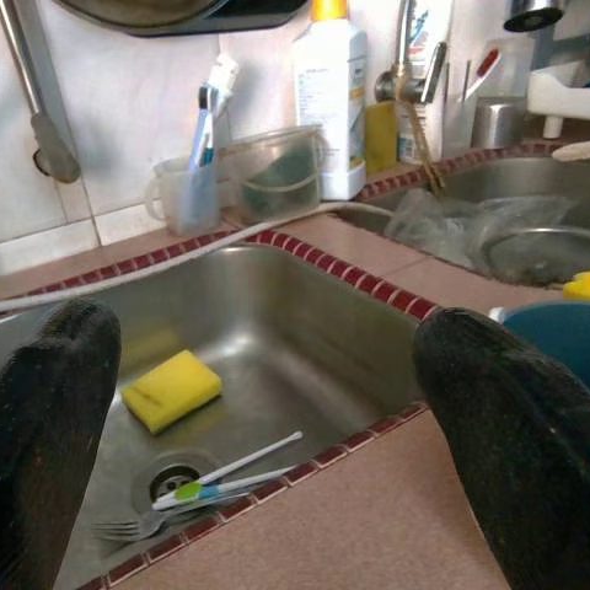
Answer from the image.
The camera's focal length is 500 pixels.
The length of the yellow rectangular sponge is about 0.096 metres.
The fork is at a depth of 0.427 metres.
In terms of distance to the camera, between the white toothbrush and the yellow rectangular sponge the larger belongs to the yellow rectangular sponge.
